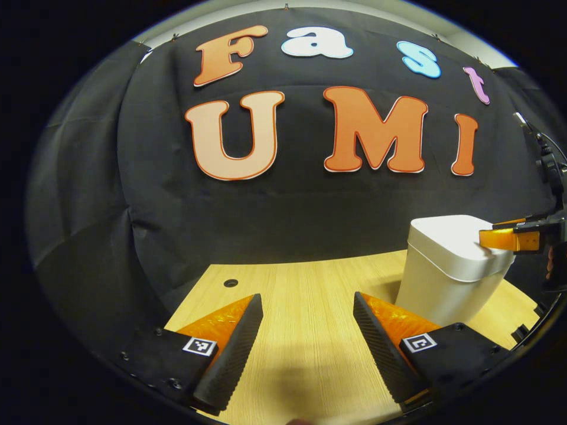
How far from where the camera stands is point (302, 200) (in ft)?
1.98

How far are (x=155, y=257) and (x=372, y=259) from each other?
843mm

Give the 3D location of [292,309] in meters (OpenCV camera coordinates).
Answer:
(0.021, 0.341, 0.519)

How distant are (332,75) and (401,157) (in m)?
0.38

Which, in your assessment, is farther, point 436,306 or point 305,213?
point 305,213

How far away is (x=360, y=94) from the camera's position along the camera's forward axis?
1.434 feet

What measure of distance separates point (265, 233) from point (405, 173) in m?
0.55

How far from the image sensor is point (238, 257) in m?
0.71

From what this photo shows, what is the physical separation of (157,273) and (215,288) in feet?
0.76

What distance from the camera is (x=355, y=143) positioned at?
1.682 feet

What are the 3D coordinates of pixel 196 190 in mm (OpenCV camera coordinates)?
(-295, -83, 592)

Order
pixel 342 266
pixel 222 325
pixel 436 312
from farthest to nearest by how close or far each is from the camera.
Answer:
1. pixel 342 266
2. pixel 436 312
3. pixel 222 325

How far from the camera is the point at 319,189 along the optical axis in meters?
0.59

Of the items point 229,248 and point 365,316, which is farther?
point 229,248

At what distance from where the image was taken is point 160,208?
1.754 feet

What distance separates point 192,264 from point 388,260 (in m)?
0.82

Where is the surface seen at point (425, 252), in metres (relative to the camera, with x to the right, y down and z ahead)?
(0.265, 0.085, 0.274)

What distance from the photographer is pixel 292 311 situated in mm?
506

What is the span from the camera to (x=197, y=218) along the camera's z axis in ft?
2.06

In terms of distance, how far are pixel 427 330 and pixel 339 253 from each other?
26.08 inches

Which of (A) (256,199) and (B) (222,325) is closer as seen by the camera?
(B) (222,325)

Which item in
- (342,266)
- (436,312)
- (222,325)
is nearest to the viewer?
(222,325)

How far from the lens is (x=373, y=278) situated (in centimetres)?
60.2
